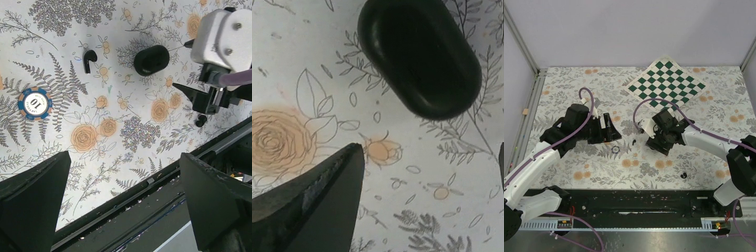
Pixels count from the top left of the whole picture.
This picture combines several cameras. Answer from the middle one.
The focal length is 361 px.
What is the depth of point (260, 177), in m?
0.19
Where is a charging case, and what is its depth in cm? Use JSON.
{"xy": [419, 49], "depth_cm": 14.8}
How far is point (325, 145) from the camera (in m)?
0.19
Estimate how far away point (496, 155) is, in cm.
20.9
